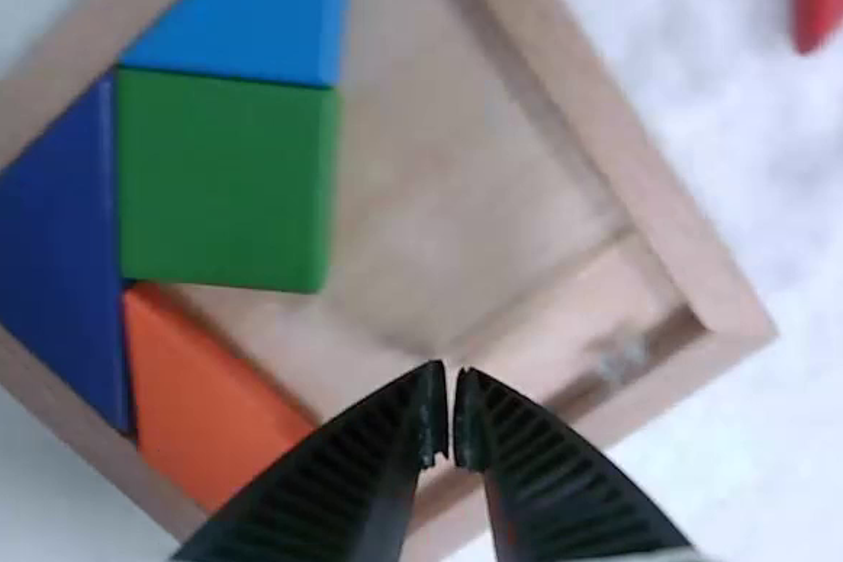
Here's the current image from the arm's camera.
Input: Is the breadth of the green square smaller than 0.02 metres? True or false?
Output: False.
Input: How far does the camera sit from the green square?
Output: 0.111 metres.
